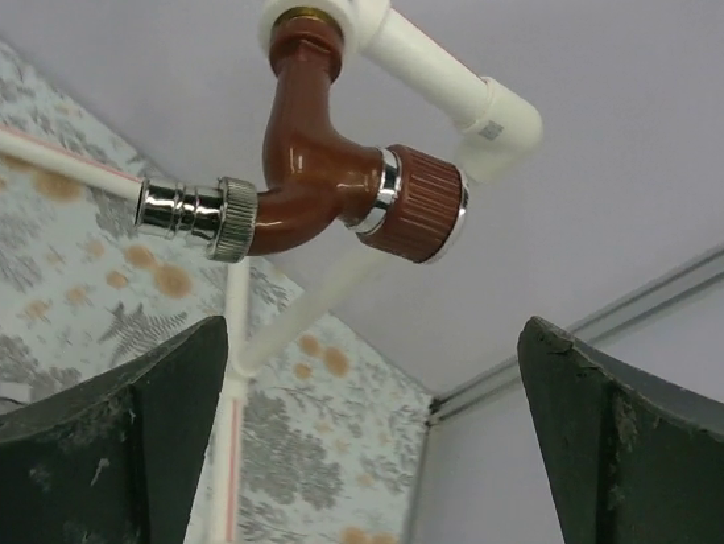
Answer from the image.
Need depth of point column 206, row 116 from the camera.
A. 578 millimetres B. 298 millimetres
A. 578 millimetres
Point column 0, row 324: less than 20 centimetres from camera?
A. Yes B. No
B. No
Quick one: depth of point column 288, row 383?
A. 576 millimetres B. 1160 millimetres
A. 576 millimetres
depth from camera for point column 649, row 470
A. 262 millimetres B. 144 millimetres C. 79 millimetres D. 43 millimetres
C. 79 millimetres
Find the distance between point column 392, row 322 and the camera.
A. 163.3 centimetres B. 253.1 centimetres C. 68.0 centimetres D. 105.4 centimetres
C. 68.0 centimetres
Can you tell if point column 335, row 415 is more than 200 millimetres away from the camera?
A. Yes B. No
A. Yes
